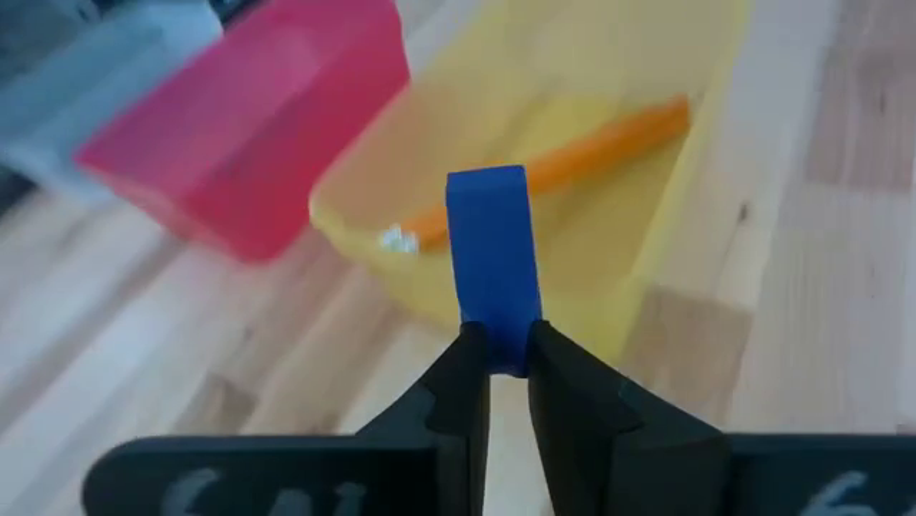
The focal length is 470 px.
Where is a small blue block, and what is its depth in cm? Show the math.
Location: (491, 237)
Edges: (483, 170), (506, 372)
Apparent size = sqrt((506 - 483)^2 + (372 - 170)^2) = 203 px
Real size ≈ 4.6 cm
Depth = focal length * real size / apparent size = 470 * 4.6 / 203 = 10.7 cm
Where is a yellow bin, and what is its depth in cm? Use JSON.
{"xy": [554, 63], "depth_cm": 28.2}
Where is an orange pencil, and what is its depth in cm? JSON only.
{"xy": [650, 128], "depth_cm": 23.3}
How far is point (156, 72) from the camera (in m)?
0.35
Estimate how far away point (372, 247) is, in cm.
17.4
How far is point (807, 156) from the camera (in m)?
0.22
